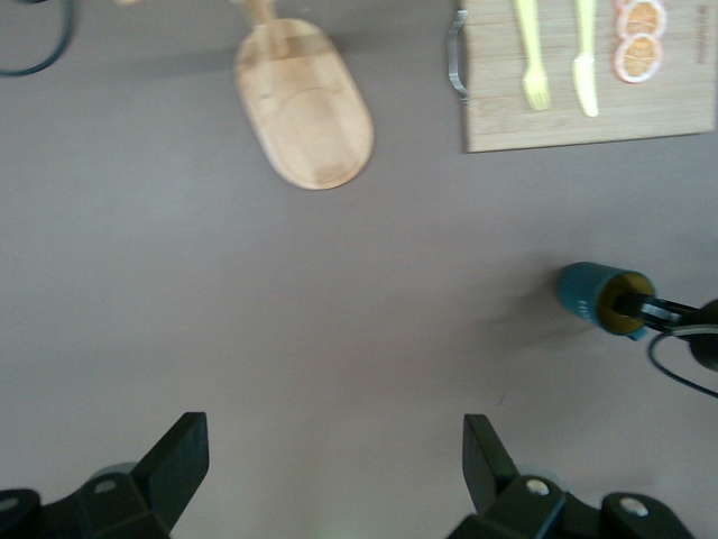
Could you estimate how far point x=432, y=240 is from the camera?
Depth: 60.2 cm.

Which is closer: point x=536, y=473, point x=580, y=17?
point x=580, y=17

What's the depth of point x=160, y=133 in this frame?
Somewhere near 56.4 cm.

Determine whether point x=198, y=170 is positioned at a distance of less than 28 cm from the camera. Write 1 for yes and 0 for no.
0

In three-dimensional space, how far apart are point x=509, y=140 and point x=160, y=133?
roughly 45.6 cm

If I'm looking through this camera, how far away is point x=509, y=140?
About 56.8 cm from the camera.

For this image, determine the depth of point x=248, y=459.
The depth is 64.4 cm.

